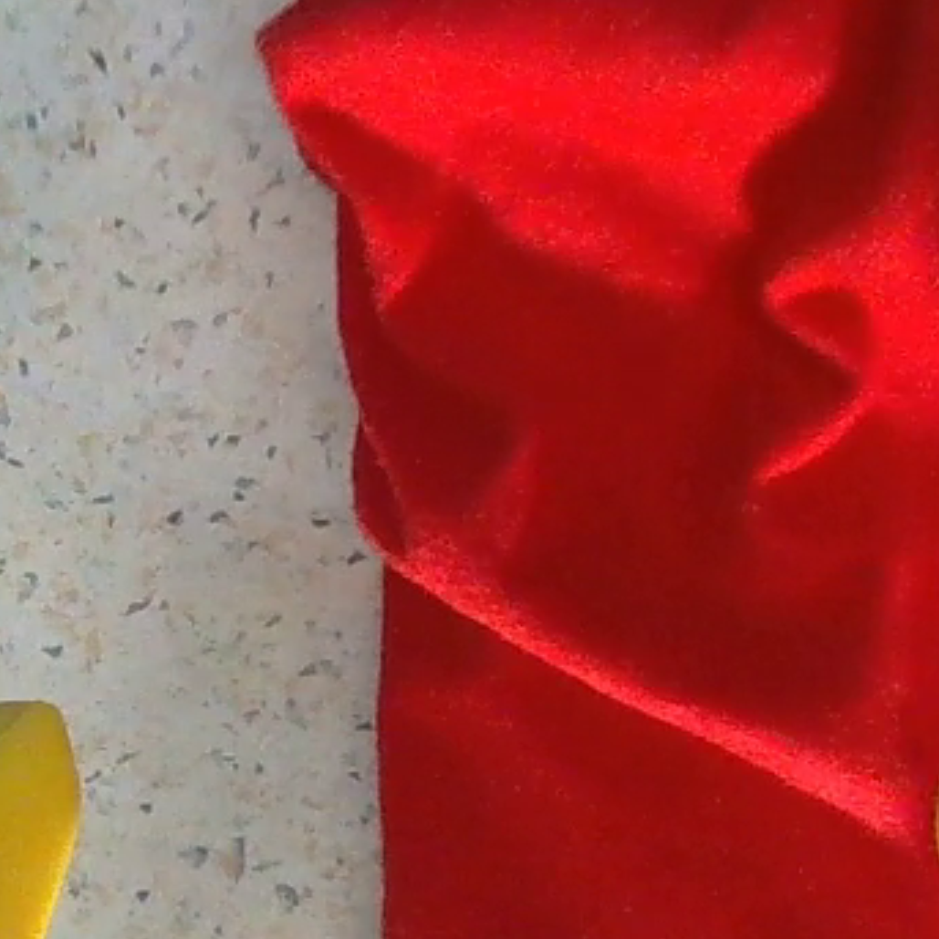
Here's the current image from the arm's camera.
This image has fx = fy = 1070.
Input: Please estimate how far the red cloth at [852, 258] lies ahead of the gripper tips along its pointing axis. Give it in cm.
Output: Looks like 7.7 cm.
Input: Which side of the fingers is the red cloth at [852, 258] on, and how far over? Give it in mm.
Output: 49 mm to the right, more or less.
